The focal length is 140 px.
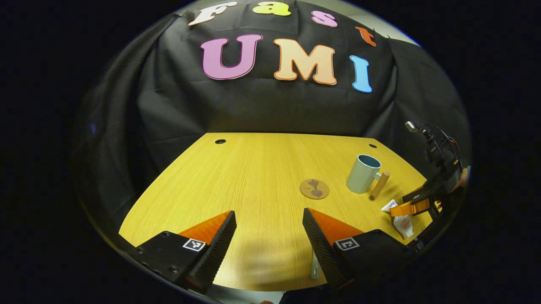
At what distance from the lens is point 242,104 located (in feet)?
2.06

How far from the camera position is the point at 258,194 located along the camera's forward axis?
1.016 feet

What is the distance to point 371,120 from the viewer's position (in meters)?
0.70

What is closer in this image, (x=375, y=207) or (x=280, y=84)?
(x=375, y=207)

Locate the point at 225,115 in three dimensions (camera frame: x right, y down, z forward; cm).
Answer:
(-23.2, -23.8, 65.2)

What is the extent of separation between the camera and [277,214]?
25.6cm

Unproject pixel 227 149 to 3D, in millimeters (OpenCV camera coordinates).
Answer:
(-175, -28, 534)

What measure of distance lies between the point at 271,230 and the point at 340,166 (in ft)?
1.10

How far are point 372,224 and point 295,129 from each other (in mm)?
634

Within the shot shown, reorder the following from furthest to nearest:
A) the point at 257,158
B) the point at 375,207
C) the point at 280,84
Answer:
the point at 280,84
the point at 257,158
the point at 375,207

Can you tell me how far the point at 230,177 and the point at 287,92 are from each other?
0.53 metres

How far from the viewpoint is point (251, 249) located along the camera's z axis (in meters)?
0.18

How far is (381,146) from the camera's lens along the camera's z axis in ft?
1.95

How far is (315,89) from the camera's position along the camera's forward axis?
1.976 feet

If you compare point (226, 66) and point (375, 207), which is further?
point (226, 66)

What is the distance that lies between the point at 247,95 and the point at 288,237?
0.66 metres

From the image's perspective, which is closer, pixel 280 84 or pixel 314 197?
pixel 314 197

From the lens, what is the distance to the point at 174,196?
27.6 cm

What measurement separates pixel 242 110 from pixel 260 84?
0.18m

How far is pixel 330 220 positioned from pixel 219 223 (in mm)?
106

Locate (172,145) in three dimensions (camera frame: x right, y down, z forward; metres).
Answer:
(-0.573, -0.071, 0.647)

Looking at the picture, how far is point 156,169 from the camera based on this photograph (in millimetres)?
688

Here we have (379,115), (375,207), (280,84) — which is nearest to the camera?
(375,207)
